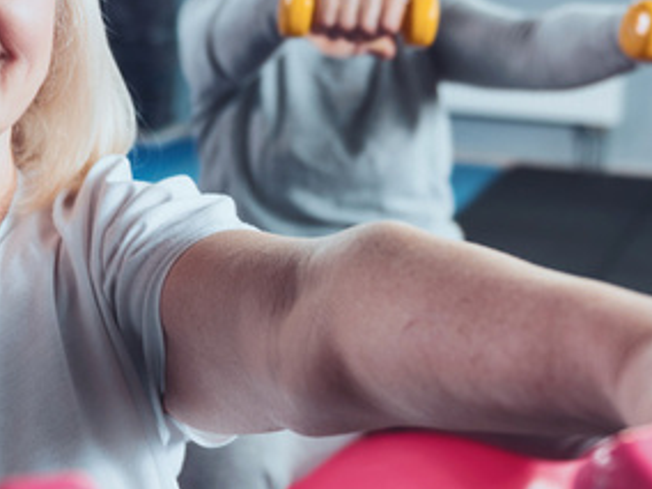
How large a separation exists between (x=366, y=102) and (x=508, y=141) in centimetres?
325

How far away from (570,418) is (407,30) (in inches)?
36.2

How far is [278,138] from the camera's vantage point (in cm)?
194

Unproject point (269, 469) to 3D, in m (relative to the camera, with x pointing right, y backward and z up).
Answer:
(-0.06, -1.46, -0.23)

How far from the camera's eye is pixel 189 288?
81 centimetres

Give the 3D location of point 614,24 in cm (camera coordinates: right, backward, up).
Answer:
(36, -179, 27)

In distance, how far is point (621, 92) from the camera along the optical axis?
4.91 metres

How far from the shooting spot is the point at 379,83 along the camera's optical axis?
197 cm

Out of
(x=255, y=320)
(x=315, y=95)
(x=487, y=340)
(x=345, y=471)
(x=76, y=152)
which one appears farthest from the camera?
(x=315, y=95)

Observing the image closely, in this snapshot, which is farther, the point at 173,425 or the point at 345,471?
the point at 345,471

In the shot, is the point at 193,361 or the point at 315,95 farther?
the point at 315,95

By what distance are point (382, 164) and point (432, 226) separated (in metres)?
0.11

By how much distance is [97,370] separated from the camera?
869 mm

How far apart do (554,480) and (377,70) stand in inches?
26.3

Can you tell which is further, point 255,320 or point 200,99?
point 200,99

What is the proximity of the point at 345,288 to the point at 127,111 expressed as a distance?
0.40m

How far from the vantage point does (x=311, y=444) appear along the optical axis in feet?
5.05

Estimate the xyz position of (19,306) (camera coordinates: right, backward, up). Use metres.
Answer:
(-0.19, -0.88, -0.04)

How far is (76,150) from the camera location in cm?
99

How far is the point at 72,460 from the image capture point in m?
0.85

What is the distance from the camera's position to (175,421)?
877 millimetres

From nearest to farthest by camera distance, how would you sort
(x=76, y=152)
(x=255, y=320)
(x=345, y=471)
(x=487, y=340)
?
(x=487, y=340) < (x=255, y=320) < (x=76, y=152) < (x=345, y=471)

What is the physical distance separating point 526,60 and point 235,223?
3.60ft
